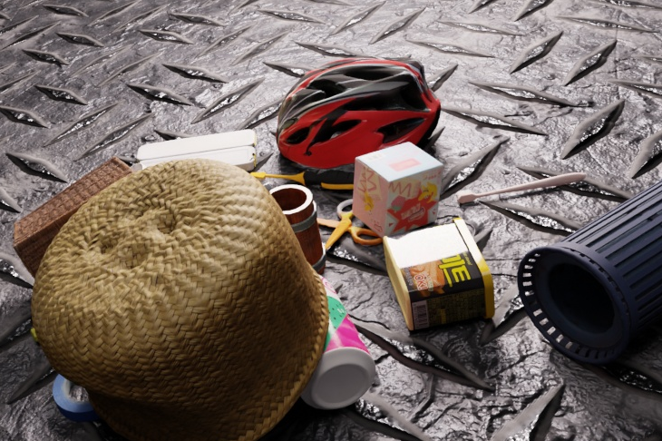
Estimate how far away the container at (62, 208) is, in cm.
115.0
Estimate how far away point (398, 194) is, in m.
1.107
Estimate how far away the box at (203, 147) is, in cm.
140.5
